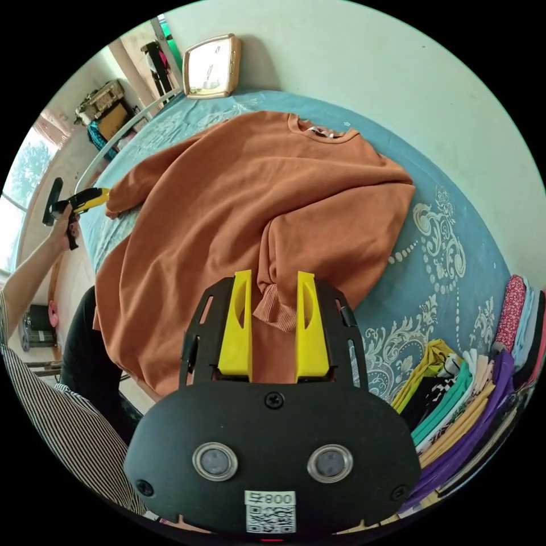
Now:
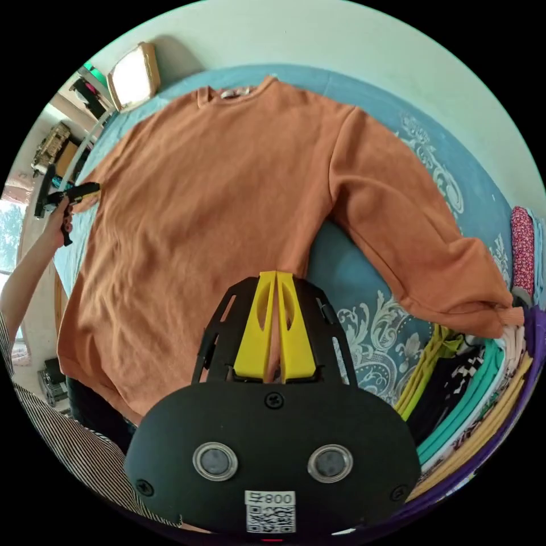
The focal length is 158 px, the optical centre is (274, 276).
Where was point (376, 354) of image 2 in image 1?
[383, 364]
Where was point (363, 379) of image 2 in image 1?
[371, 381]
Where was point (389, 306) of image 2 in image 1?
[398, 332]
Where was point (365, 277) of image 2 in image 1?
[388, 310]
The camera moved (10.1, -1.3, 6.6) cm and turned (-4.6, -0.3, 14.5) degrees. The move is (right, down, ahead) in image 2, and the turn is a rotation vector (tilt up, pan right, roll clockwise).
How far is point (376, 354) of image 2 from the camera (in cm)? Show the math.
Match in image 1: (383, 364)
Lens distortion: too large to triangulate
Estimated depth: about 16.4 cm
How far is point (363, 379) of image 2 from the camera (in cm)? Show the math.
Match in image 1: (371, 381)
Lens distortion: too large to triangulate
Estimated depth: about 16.3 cm
